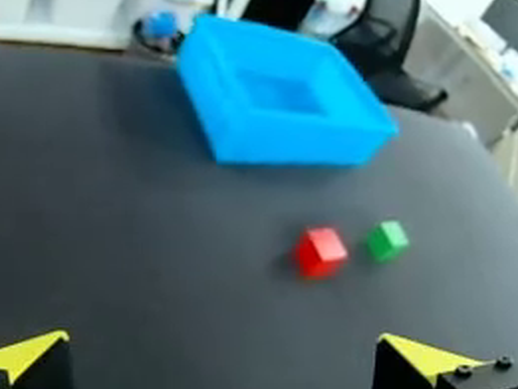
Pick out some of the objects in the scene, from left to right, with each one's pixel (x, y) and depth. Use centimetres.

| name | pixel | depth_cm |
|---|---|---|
| blue plastic bin | [259, 94] | 51.4 |
| red cube | [318, 251] | 34.4 |
| green cube | [388, 239] | 40.0 |

